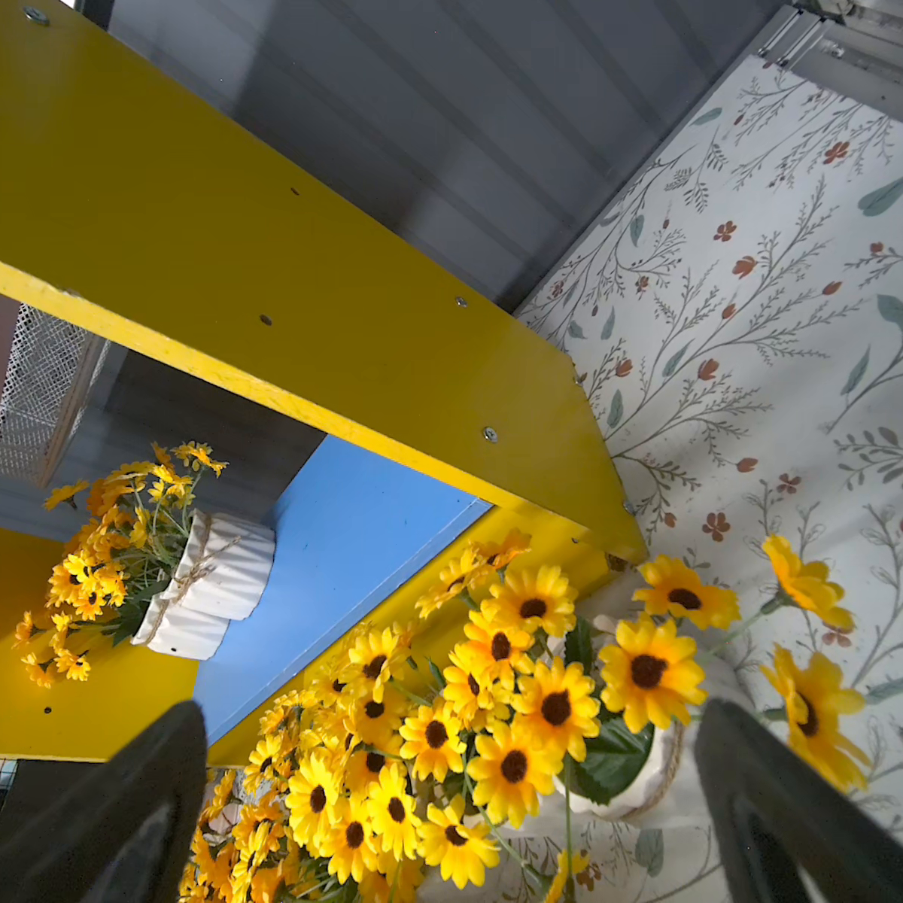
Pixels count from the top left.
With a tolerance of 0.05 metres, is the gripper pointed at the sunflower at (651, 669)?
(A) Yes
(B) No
B
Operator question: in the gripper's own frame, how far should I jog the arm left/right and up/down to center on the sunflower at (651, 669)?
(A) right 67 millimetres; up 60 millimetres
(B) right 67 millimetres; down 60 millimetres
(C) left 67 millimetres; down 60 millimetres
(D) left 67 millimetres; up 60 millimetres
B
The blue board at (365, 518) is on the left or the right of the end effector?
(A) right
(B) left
B
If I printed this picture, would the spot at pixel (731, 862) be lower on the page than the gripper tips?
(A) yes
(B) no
A
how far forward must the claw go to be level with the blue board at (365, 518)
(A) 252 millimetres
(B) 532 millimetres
A
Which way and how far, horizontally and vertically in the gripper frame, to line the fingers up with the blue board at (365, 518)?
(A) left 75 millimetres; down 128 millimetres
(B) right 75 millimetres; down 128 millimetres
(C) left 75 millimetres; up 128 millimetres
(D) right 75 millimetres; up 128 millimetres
A
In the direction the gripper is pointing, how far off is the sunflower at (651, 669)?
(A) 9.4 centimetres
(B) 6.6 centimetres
B
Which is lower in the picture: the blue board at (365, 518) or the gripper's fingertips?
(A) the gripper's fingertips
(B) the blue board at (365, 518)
A
